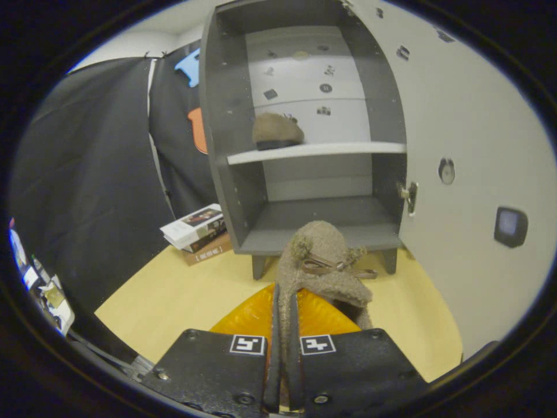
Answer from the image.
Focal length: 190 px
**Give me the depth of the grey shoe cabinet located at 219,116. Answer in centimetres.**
31.6 cm

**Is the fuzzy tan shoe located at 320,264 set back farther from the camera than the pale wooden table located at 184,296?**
No

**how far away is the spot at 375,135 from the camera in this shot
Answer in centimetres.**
42.8 cm

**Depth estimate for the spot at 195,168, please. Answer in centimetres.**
84.7 cm

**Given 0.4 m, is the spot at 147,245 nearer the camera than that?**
No

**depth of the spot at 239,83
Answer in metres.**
0.391 m

